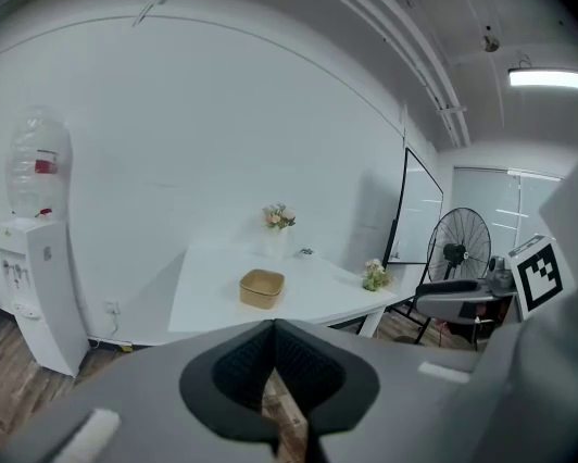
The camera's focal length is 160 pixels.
> Pixel (340, 349) and pixel (192, 94): how much farther off is the second one (mm)? A rough figure will do.
Around 543 mm, I think.
> How far into the scene is pixel (302, 376), counting from the camera (mm)? A rough figure will do.
68 mm.
> Find the distance between pixel (167, 213) and pixel (192, 94). In mm, please. A rough figure will do.
628 mm
